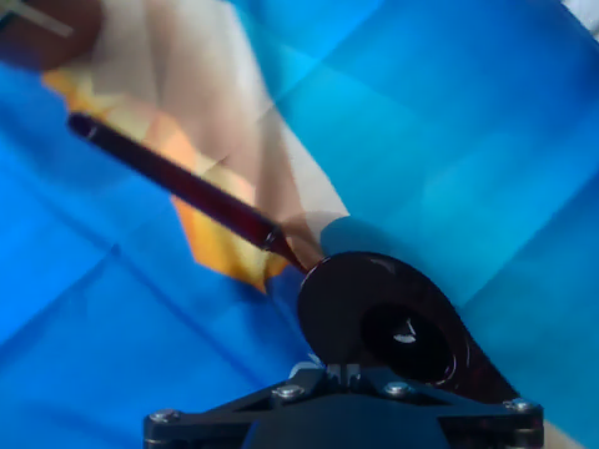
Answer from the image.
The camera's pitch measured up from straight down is 3°.
